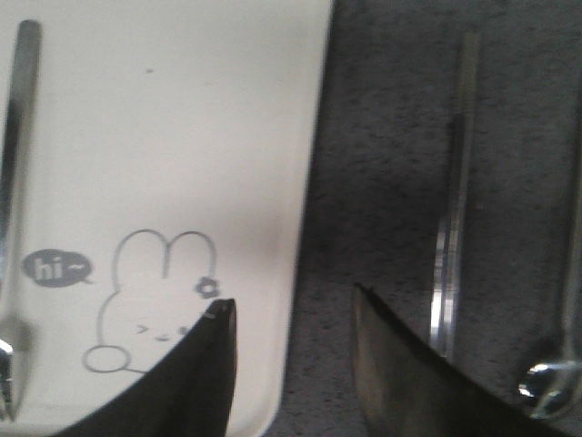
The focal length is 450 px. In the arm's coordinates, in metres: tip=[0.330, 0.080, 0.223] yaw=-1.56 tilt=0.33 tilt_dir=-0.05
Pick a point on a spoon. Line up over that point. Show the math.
Spoon: pixel (550, 384)
Spot straight below the gripper: (293, 266)
Gap right in the picture: about 0.135 m
Gap up in the picture: about -0.069 m
Picture right, in the arm's axes = (cos(yaw), sin(yaw)) = (cos(-1.56), sin(-1.56)) = (0.011, -1.000)
Picture up, in the arm's axes = (-sin(yaw), cos(yaw)) = (1.000, 0.011)
Move = gap right * picture right + gap up * picture up = 0.135 * (0.011, -1.000) + (-0.069) * (1.000, 0.011) = (-0.068, -0.136) m
Target = tip + move = (0.330, 0.080) + (-0.068, -0.136) = (0.262, -0.056) m
Distance to move = sqrt((-0.068)^2 + (-0.136)^2) = 0.152 m
Lined up already (within 0.02 m)? 0.152 >= 0.02, so no
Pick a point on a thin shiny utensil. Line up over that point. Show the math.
Thin shiny utensil: pixel (25, 67)
Spot straight below the gripper: (293, 266)
Gap right in the picture: about -0.122 m
Gap up in the picture: about 0.096 m
Picture right, in the arm's axes = (cos(yaw), sin(yaw)) = (cos(-1.56), sin(-1.56)) = (0.011, -1.000)
Picture up, in the arm's axes = (-sin(yaw), cos(yaw)) = (1.000, 0.011)
Move = gap right * picture right + gap up * picture up = -0.122 * (0.011, -1.000) + 0.096 * (1.000, 0.011) = (0.095, 0.123) m
Target = tip + move = (0.330, 0.080) + (0.095, 0.123) = (0.425, 0.203) m
Distance to move = sqrt(0.095^2 + 0.123^2) = 0.155 m
Lined up already (within 0.02 m)? 0.155 >= 0.02, so no
